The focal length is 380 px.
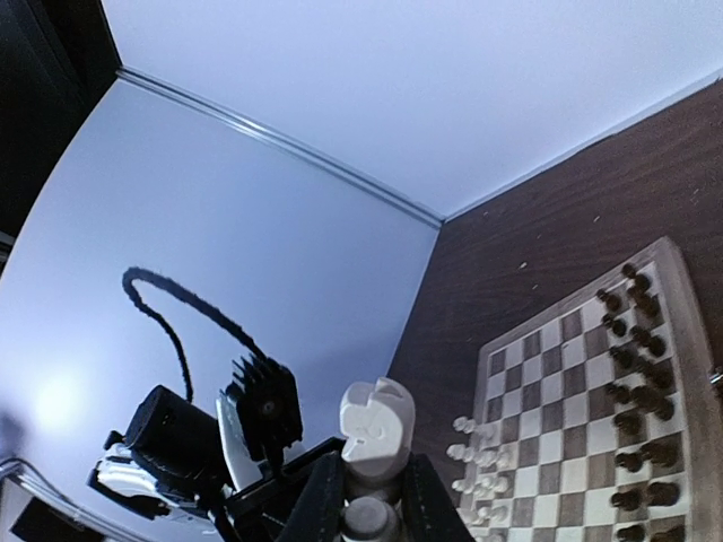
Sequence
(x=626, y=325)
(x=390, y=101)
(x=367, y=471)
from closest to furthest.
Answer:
(x=367, y=471)
(x=626, y=325)
(x=390, y=101)

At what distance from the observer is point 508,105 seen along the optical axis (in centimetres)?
52.5

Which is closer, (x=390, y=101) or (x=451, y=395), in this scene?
(x=451, y=395)

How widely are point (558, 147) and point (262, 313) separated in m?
0.663

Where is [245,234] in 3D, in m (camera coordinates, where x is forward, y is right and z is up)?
(0.824, -0.269, 0.075)

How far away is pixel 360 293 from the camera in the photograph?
88.3cm

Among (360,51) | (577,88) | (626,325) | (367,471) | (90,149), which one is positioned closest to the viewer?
(367,471)

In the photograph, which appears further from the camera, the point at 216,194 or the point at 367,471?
the point at 216,194

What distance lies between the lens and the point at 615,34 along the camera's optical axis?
0.327 m

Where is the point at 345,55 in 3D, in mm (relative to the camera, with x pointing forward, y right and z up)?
(568, -36, 351)

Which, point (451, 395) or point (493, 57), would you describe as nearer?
point (493, 57)

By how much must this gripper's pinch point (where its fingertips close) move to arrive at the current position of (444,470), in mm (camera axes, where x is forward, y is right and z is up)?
(376, 105, -222)

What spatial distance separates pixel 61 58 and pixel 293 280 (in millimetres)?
2665

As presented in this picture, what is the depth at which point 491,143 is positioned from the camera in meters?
0.625

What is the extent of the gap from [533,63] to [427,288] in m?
0.513

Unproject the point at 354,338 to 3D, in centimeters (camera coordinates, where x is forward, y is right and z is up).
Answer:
(85.8, -2.8, -15.8)

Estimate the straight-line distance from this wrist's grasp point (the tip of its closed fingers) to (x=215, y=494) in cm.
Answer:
21.9

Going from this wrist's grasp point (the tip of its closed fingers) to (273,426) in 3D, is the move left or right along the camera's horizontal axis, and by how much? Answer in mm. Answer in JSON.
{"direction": "left", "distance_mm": 49}

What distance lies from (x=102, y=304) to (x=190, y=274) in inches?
8.45

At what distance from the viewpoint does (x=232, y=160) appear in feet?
2.762

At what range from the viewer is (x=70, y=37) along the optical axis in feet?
6.004

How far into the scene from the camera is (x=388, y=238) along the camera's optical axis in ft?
3.060

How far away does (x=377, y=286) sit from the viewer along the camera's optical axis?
2.949 feet

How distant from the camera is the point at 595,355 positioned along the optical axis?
0.306 m

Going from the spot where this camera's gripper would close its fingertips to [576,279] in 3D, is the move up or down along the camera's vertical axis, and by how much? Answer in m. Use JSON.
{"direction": "up", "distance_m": 0.041}

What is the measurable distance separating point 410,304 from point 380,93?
0.499 m

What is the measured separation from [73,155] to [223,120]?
39.0 centimetres
